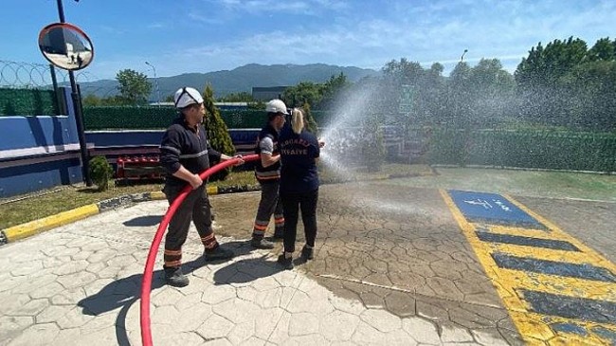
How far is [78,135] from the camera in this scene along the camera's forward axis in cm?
870

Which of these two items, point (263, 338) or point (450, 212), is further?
point (450, 212)

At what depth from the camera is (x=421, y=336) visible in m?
2.90

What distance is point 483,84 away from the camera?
174 feet

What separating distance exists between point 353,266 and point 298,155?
5.40 feet

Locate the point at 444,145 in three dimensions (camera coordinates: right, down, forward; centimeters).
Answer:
(559, -112, 1295)

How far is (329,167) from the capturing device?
37.3 feet

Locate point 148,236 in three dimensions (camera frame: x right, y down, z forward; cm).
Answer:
(-257, 102, 511)

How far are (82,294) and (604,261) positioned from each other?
6.79 metres

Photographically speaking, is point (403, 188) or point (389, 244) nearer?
point (389, 244)

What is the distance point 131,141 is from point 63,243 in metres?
6.00

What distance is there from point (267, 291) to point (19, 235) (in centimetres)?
430

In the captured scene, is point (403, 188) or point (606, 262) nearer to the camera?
point (606, 262)

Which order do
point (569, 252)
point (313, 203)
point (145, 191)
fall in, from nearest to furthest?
1. point (313, 203)
2. point (569, 252)
3. point (145, 191)

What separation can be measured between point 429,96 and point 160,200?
3522 centimetres

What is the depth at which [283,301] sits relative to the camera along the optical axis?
3379 millimetres

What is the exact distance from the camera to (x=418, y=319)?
3.12m

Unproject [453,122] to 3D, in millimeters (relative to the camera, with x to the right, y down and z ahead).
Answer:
(7545, -2605, 16453)

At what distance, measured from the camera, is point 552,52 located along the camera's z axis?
174 ft

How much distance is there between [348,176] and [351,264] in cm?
593

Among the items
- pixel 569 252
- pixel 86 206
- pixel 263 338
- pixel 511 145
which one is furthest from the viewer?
pixel 511 145

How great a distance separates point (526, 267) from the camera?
425cm

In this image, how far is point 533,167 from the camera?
12.3 meters
